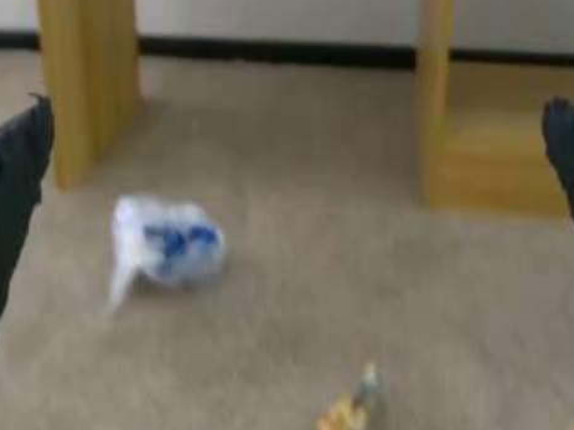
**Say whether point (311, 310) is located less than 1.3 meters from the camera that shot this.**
Yes

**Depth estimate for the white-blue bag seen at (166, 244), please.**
0.83 meters

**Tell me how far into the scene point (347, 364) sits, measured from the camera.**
0.76 meters

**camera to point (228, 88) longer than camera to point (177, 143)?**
Yes

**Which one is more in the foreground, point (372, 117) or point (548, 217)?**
Point (548, 217)

